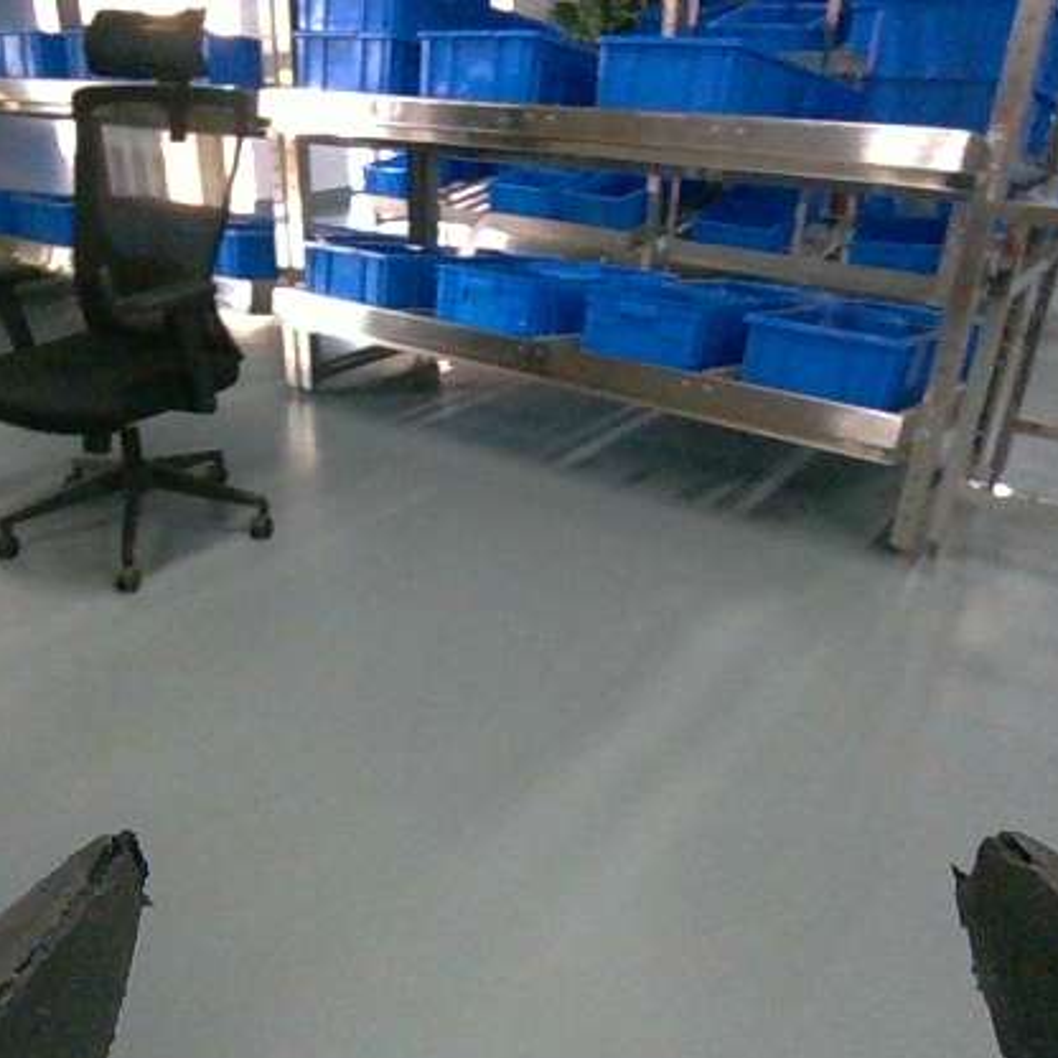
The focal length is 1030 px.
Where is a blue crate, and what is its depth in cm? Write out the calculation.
Position in the image: (848, 354)
Edge pixels: (748, 334), (931, 367)
Span in the image = √((931 - 748)² + (367 - 334)²) = 186 px
Physical span ≈ 40.6 cm
Distance = focal length · physical span / span in the image = 1030 · 40.6 / 186 = 224.8 cm
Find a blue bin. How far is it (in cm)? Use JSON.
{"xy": [331, 62], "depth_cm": 270.5}
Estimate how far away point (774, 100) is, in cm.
232.0
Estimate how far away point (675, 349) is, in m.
2.46
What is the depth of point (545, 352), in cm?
261.0
